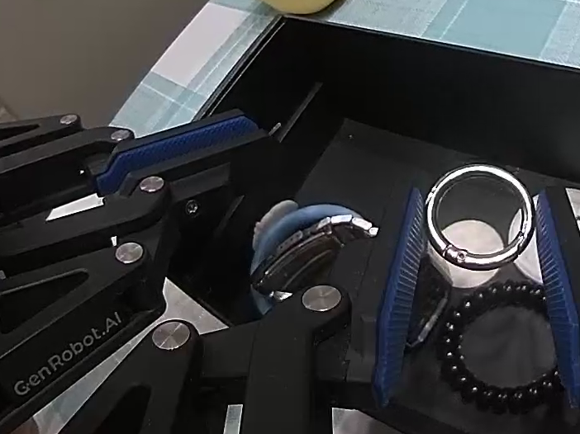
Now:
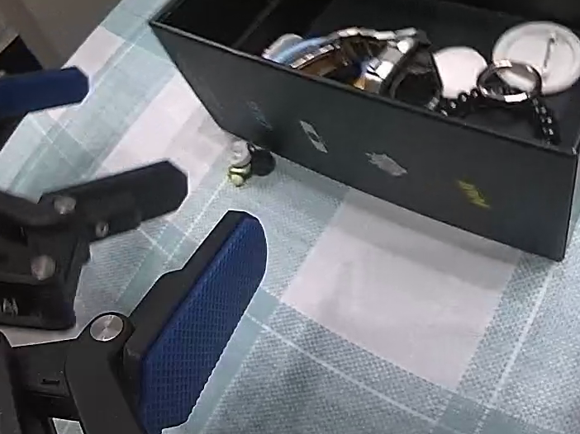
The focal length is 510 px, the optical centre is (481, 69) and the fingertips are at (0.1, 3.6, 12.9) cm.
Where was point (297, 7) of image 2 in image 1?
[288, 159]
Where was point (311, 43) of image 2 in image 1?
[306, 212]
